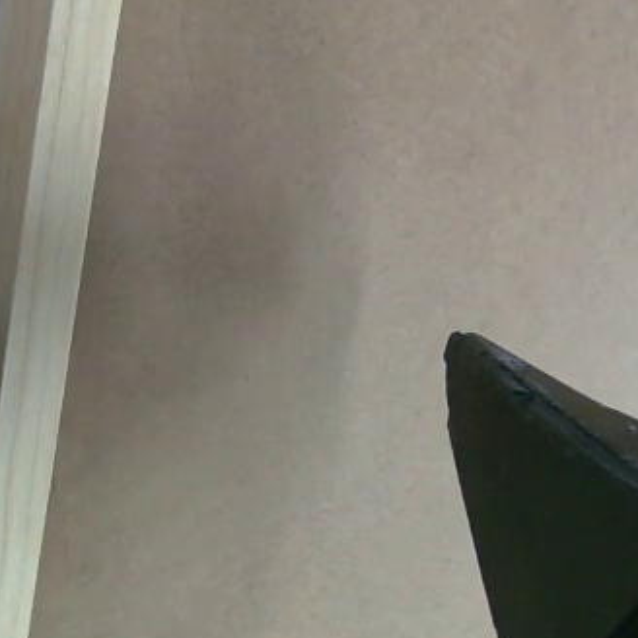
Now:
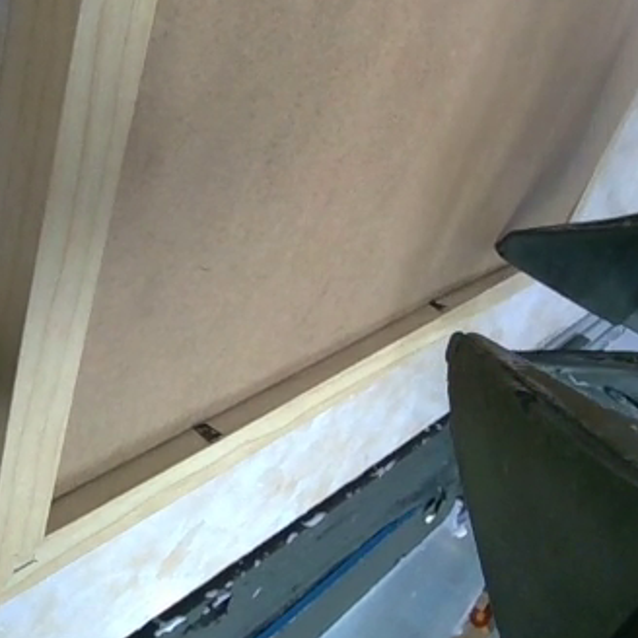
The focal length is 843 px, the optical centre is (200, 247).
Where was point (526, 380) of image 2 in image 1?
on the gripper
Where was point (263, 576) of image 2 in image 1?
out of view
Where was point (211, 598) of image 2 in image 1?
out of view
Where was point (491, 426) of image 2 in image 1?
on the gripper
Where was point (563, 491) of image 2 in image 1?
on the gripper
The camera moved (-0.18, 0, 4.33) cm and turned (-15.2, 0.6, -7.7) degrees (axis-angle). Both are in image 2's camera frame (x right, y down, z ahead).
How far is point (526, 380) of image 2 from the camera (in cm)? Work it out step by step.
Same point in image 1: it moves with the camera, so can't triangulate
Depth ≈ 11.7 cm
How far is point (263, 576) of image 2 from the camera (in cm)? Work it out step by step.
Same point in image 1: out of view, so can't triangulate
Depth ≈ 34.7 cm
